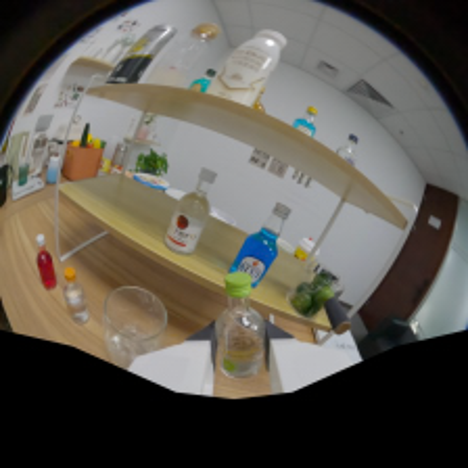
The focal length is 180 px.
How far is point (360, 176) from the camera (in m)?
0.131
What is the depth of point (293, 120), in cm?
161.3
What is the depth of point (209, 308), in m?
0.359
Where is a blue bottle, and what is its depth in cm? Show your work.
Position in the image: (260, 251)
Endpoints: (251, 235), (277, 251)
Apparent size = √((277 − 251)² + (251 − 235)²) = 31 px
Real size ≈ 3.4 cm
Distance from the camera = focal length × real size ÷ apparent size = 180 × 3.4 ÷ 31 = 19.7 cm
